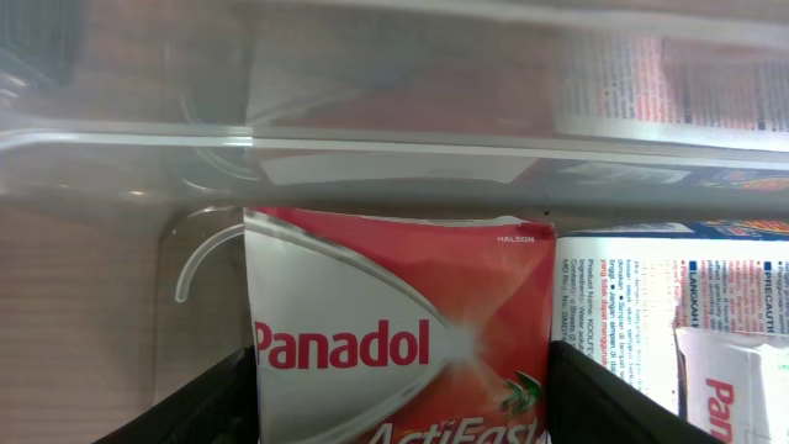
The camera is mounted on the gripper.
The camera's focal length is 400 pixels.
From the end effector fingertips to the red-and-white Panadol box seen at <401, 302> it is 2.2 cm.
